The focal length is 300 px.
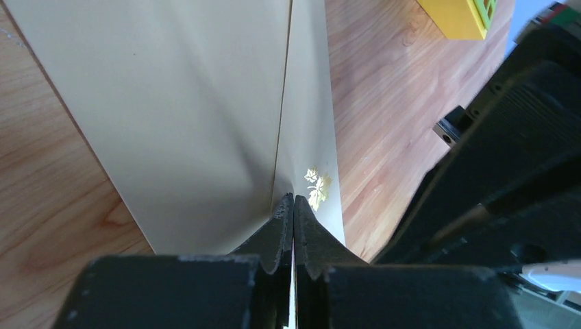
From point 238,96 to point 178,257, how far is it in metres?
0.089

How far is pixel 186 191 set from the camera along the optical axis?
107 mm

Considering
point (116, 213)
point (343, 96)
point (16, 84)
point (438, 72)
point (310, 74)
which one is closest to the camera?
point (16, 84)

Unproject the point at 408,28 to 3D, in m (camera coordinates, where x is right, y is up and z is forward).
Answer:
(0.081, 0.100, 0.211)

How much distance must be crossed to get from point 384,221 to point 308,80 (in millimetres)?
181

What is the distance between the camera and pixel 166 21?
0.286 ft

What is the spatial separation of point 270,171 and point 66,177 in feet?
0.252

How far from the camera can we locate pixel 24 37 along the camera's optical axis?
0.066 metres

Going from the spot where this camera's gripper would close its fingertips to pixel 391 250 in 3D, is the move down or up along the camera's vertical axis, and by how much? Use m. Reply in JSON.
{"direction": "down", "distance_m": 0.019}

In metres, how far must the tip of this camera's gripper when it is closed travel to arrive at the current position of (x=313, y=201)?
0.026

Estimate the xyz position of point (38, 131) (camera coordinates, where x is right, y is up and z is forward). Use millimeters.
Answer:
(-64, 9, 73)

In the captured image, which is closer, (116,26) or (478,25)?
(116,26)

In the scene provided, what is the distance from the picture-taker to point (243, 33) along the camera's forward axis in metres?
0.108

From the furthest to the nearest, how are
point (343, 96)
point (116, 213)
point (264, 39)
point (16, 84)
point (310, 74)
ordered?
point (343, 96)
point (310, 74)
point (264, 39)
point (116, 213)
point (16, 84)

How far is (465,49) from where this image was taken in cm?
33.4

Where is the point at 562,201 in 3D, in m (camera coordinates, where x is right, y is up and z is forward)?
(0.073, -0.009, 0.080)

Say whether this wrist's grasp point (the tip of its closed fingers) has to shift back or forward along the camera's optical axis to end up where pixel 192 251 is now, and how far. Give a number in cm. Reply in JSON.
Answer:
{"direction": "back", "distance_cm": 3.3}

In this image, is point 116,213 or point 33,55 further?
point 116,213

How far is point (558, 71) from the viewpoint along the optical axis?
7.0cm

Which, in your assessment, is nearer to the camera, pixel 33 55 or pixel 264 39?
pixel 33 55

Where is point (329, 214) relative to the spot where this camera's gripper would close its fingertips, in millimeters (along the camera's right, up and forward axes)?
(23, -13, 41)

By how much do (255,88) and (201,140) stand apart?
31 millimetres

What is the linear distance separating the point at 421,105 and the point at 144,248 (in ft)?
0.837

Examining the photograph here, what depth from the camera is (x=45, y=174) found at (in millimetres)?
76

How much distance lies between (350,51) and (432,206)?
3.83 inches

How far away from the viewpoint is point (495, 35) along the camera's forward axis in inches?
17.08

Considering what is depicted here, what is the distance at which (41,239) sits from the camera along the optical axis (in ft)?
0.259
